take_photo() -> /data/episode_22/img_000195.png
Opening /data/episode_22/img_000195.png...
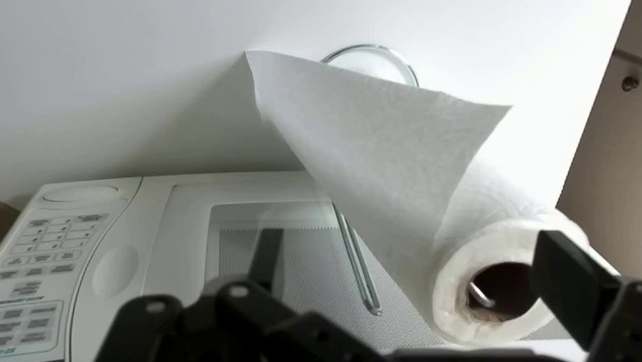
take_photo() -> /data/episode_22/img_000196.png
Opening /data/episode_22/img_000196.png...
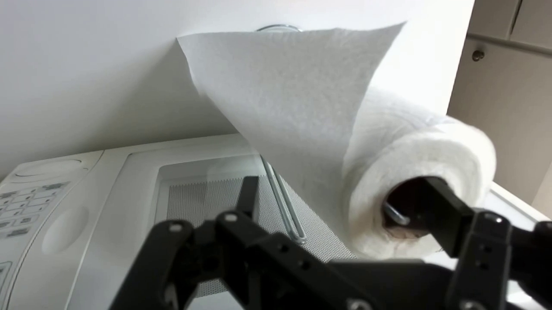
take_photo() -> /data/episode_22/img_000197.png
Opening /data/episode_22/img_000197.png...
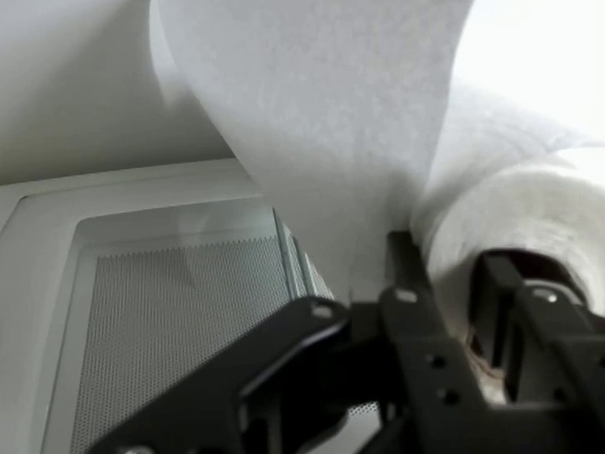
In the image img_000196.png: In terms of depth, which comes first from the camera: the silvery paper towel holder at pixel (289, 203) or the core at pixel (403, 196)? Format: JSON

{"answer": "core"}

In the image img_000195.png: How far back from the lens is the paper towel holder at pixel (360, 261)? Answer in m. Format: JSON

{"answer_m": 0.376}

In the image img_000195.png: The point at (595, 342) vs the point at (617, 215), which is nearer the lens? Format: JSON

{"answer": "point at (595, 342)"}

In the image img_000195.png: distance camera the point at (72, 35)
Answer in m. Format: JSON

{"answer_m": 0.407}

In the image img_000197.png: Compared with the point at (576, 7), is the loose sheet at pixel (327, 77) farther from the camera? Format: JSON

{"answer": false}

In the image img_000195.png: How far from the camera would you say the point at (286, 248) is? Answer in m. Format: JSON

{"answer_m": 0.393}

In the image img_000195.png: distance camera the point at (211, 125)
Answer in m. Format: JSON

{"answer_m": 0.473}

